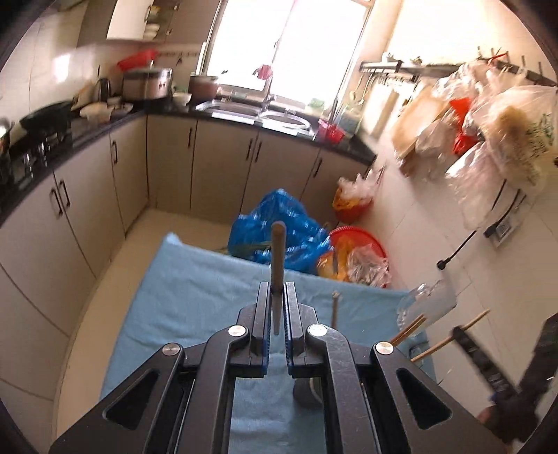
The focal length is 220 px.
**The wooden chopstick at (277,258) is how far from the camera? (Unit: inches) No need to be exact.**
4 in.

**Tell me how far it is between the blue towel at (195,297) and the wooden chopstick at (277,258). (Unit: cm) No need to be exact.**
33 cm.

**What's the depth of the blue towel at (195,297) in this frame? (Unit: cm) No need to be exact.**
37 cm.

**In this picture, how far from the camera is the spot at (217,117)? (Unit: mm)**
1047 mm.

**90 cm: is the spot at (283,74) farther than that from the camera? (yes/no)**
Yes.

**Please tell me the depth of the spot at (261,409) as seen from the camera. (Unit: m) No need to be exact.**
0.25 m.

